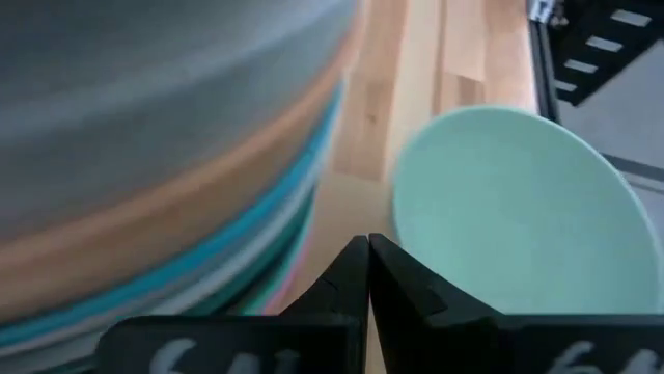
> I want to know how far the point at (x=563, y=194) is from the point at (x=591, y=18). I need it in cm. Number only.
41.1
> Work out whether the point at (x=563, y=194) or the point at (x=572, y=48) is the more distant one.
point at (x=572, y=48)
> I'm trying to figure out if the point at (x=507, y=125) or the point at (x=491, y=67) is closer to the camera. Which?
point at (x=507, y=125)
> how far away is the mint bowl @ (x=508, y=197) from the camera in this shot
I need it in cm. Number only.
23.2
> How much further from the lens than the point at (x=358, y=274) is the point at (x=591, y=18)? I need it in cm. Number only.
39.2
